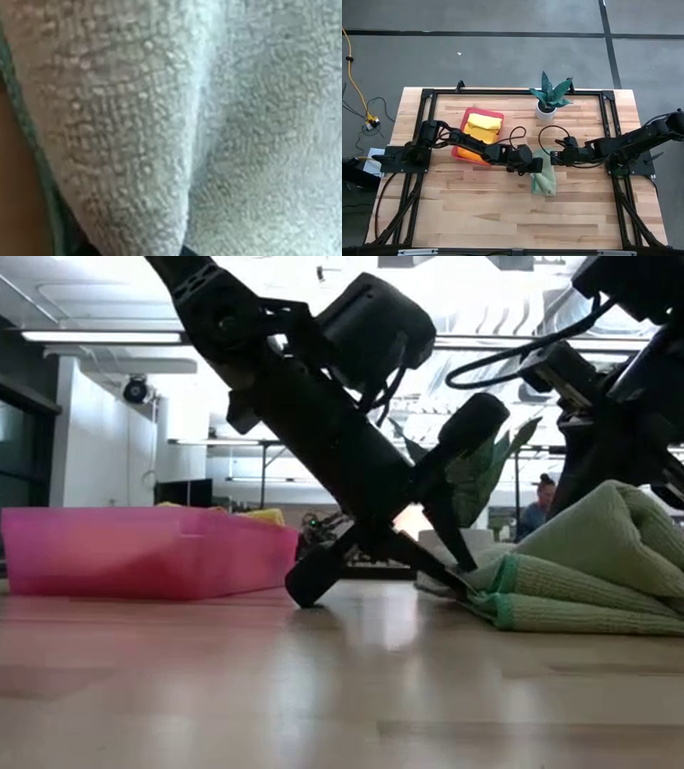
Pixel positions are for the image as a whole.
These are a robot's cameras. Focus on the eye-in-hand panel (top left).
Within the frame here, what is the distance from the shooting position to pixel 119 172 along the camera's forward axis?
86 millimetres

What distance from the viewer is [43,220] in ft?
0.330

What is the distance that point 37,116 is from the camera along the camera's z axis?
8.6 cm

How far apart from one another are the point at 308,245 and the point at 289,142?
0.104ft

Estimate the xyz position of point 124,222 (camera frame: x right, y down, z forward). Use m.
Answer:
(-0.008, 0.016, 0.088)

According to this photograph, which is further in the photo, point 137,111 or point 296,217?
point 296,217

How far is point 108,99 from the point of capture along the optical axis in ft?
0.274

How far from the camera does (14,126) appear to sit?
0.093m

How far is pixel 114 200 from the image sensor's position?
0.285 ft

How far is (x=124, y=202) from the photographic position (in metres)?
0.087

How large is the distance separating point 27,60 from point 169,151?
1.08 inches

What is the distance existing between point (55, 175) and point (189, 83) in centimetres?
2.7

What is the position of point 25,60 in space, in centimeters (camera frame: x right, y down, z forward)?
(-2.3, -1.1, 8.2)

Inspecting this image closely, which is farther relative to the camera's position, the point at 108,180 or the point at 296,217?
the point at 296,217

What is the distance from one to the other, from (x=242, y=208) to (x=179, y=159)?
0.158 ft

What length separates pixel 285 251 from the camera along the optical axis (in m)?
0.145
